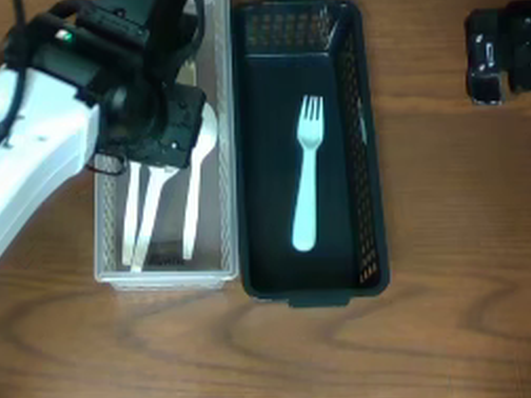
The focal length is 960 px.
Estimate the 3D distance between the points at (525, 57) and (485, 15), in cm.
4.7
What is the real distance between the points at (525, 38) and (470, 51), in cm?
3.9
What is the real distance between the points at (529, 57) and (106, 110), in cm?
30.1
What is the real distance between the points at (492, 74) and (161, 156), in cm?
24.9
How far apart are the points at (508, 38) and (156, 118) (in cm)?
25.4
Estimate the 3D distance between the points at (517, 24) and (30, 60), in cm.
34.1
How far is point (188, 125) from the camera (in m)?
0.734
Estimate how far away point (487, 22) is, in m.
0.689
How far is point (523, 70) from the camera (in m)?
0.661
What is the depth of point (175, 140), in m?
0.736
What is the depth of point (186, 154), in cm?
73.2
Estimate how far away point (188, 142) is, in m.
0.733
